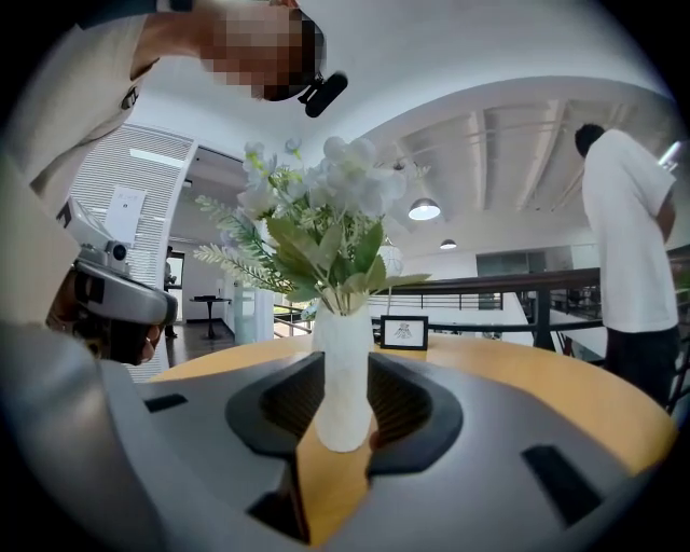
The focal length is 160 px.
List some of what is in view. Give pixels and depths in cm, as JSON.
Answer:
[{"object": "white vase", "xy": [343, 377], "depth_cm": 14.7}]

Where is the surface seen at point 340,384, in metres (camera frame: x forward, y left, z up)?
(0.146, 0.006, -0.113)

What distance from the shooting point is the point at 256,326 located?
1.404 meters

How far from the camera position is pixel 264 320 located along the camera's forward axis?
1440 mm

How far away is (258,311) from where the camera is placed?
141.5cm

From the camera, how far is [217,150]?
1071 mm

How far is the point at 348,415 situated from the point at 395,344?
35.8 centimetres

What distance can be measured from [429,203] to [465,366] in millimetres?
2214

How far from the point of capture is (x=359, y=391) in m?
0.147

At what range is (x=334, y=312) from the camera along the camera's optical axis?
15.9 centimetres

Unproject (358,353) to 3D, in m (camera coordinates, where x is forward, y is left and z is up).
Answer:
(0.153, -0.013, -0.080)

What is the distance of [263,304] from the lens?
1.445 m

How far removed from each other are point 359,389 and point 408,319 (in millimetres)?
359

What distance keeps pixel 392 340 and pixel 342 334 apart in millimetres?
371

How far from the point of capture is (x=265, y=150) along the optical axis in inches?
56.67
